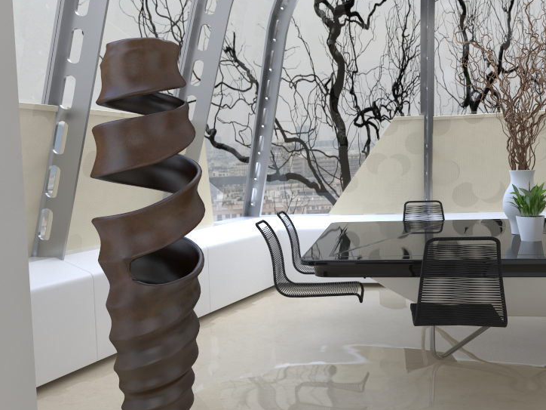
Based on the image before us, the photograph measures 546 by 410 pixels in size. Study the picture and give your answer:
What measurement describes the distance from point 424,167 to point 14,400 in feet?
18.4

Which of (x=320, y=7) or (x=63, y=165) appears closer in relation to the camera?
(x=63, y=165)

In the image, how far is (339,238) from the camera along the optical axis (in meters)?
4.71

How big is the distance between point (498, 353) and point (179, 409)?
2491 millimetres

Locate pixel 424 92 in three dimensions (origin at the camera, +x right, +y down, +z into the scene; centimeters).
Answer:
(153, -114, 695)

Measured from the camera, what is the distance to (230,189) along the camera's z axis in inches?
281

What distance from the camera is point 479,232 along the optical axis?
4875 mm

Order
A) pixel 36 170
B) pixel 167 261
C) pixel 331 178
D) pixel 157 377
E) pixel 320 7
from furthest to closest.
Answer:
pixel 331 178, pixel 320 7, pixel 36 170, pixel 167 261, pixel 157 377

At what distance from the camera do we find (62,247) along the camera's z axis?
4341mm

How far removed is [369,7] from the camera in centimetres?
675

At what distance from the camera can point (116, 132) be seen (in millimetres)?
2701

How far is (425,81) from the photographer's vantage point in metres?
6.91

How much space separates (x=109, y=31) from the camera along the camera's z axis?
465 centimetres

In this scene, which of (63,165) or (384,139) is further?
(384,139)

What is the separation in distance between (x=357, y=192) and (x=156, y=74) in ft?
15.9

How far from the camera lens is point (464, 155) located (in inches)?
278

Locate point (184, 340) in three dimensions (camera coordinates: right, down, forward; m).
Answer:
(-0.38, 0.58, 2.82)

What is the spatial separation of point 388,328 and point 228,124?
8.62 ft

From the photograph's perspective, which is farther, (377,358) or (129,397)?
(377,358)

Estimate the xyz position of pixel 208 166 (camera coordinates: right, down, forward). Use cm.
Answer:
(-63, -38, 653)

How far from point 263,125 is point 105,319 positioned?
137 inches

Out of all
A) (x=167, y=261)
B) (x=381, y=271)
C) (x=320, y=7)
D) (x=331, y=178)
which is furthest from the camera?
(x=331, y=178)

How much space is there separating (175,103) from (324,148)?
14.5ft
